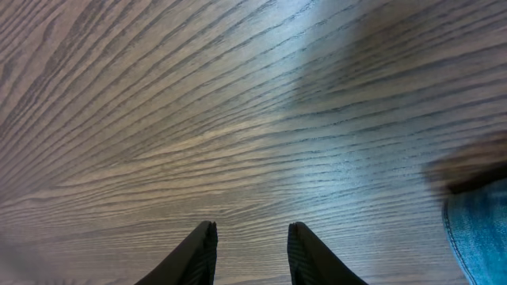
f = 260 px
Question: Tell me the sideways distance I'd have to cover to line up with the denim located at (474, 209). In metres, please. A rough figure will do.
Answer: right 0.12

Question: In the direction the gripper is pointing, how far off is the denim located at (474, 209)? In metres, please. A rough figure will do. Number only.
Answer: 0.04

